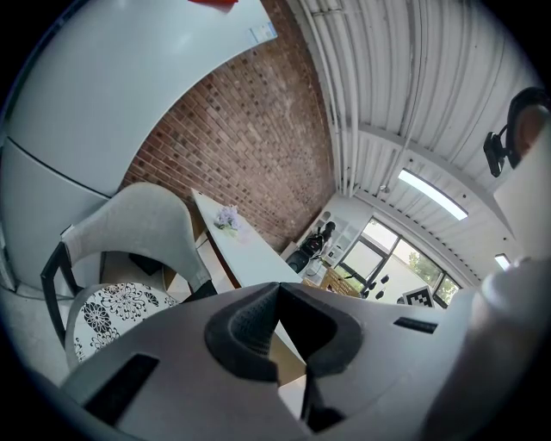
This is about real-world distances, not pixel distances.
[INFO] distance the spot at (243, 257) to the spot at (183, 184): 85.5 cm
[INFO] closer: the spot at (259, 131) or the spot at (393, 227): The spot at (259, 131)
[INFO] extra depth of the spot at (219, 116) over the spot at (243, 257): 24.4 cm
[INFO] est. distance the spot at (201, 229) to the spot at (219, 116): 86.3 cm
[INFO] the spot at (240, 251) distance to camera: 59.5 cm
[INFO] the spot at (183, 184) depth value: 92.8 cm
